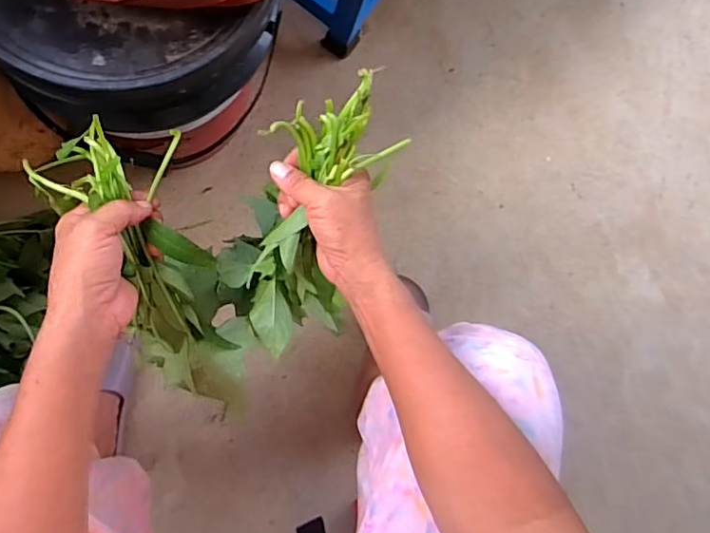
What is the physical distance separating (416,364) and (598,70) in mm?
825

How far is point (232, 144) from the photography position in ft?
2.761

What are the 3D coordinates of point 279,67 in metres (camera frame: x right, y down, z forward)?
(-0.127, -0.334, 0.863)

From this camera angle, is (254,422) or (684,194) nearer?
(254,422)

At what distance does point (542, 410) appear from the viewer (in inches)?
16.85

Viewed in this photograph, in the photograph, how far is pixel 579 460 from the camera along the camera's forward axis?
90.8 cm

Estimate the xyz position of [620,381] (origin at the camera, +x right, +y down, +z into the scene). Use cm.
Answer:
(41.7, 17.6, 93.1)

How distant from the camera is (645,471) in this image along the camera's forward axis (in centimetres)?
92.2

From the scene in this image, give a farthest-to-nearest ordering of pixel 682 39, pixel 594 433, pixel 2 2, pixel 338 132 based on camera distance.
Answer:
pixel 682 39 > pixel 594 433 > pixel 2 2 > pixel 338 132

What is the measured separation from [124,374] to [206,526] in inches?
9.58

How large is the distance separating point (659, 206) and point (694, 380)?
0.936 ft

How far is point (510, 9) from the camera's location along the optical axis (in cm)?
95.0

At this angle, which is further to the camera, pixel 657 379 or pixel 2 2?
pixel 657 379

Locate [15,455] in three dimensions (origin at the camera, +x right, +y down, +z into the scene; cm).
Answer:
(-20.0, 11.0, 31.4)

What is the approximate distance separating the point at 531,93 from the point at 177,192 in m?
0.629

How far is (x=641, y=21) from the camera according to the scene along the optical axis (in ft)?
3.294

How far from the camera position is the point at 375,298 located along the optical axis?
1.298 feet

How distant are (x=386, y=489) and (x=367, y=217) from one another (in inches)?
8.87

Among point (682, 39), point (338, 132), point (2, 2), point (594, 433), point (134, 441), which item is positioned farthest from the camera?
point (682, 39)

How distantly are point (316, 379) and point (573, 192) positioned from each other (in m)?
0.530

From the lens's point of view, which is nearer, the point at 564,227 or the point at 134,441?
the point at 134,441

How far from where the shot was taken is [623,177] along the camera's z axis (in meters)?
0.951

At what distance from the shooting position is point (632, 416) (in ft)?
3.043
